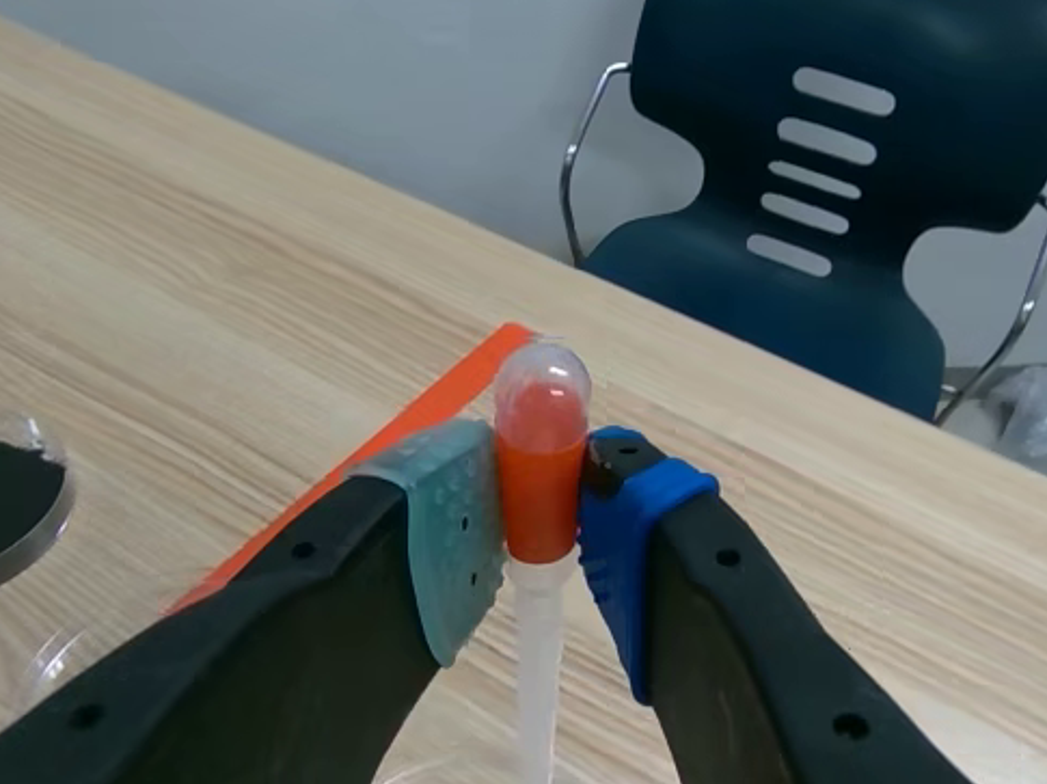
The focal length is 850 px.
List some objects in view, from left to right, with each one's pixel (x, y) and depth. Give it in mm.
clear petri dish: [70, 651]; 275 mm
orange strip: [469, 376]; 398 mm

